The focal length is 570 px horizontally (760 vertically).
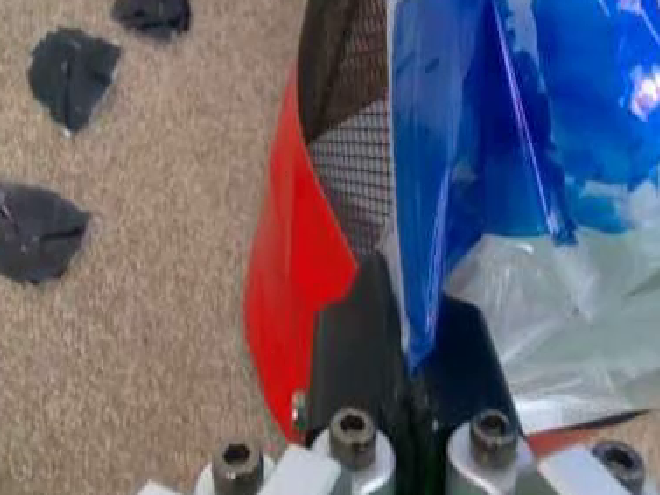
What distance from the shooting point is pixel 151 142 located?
1.241 ft

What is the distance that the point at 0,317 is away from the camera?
0.996 feet

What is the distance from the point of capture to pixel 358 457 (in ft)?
0.290

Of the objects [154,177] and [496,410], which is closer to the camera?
[496,410]

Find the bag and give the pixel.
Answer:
(440, 216)

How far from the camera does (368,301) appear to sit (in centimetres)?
11.9

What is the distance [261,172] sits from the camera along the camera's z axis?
1.310 feet

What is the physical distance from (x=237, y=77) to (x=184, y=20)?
0.051 metres

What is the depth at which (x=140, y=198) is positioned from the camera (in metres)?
0.359

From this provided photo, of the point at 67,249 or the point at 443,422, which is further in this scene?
the point at 67,249

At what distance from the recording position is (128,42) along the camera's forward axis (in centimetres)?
40.2

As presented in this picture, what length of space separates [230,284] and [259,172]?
0.232 feet

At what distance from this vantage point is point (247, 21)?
449 millimetres

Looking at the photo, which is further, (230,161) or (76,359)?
(230,161)

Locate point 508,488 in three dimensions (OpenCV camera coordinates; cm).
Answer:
(2.8, 2.8, 8.6)

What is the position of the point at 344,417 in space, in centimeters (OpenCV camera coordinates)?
(0.2, 2.1, 9.3)

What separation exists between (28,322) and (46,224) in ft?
0.155

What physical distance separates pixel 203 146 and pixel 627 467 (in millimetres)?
344
